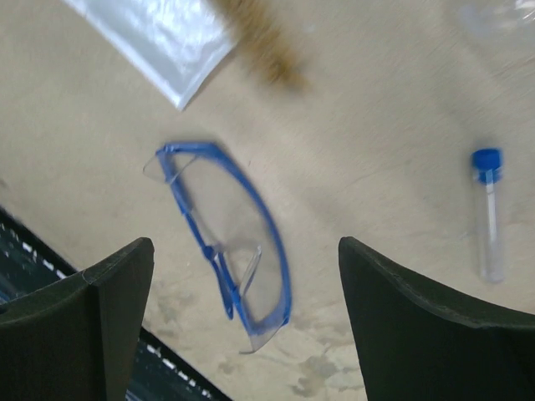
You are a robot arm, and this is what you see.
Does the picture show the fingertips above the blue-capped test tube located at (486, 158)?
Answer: No
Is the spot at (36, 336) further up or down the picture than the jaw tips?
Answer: Down
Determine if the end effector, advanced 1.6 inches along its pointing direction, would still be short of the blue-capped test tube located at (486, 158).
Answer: Yes
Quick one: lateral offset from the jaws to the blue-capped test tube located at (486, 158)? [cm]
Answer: right 12.6
